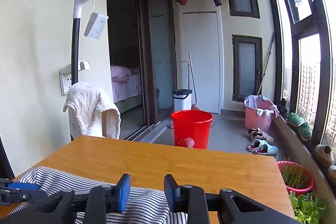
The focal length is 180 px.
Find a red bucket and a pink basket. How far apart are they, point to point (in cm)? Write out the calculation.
Red bucket: pixel (192, 128), depth ≈ 127.7 cm
Pink basket: pixel (258, 115), depth ≈ 165.0 cm
Difference across the image ≈ 88.9 cm
Depth difference = 165.0 - 127.7 = 37.3 cm
Straight-line distance = sqrt(difference across the image^2 + depth difference^2) = sqrt(88.9^2 + 37.3^2) = 96.4 cm
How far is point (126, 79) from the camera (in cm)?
227.6
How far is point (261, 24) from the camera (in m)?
1.703
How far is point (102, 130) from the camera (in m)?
0.729
